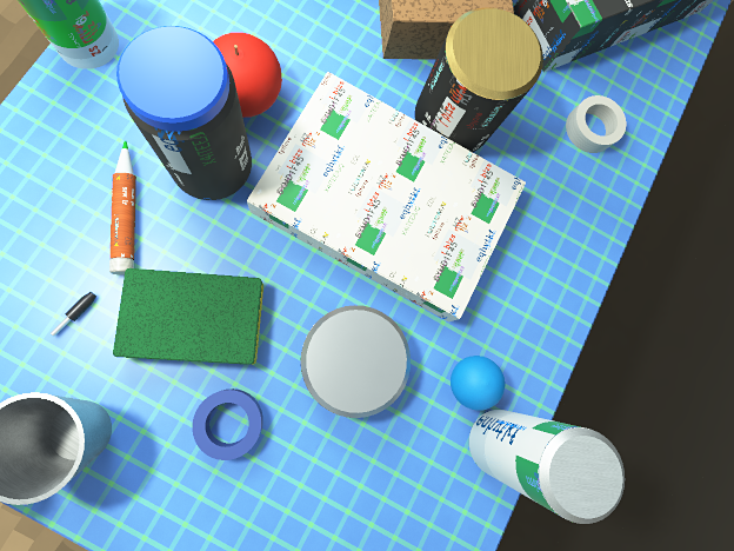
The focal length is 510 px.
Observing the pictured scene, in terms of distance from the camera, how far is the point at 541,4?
459mm

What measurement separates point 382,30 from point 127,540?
47.2 centimetres

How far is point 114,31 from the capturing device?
1.434ft

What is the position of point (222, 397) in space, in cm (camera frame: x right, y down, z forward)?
(-10.9, 9.2, 39.0)

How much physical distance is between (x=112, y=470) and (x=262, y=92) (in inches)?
12.31

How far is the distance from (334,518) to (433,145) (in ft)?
1.021

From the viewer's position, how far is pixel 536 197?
0.473m

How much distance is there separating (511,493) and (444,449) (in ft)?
0.216

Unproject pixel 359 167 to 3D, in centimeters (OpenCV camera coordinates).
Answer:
(-0.6, -8.9, 42.1)

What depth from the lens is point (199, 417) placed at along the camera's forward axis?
0.385m

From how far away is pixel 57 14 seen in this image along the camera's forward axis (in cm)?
37.0

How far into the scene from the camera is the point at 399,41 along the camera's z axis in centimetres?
45.1

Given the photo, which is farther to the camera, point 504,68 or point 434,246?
point 434,246

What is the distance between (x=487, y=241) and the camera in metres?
0.425

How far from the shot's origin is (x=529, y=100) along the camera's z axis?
489 millimetres
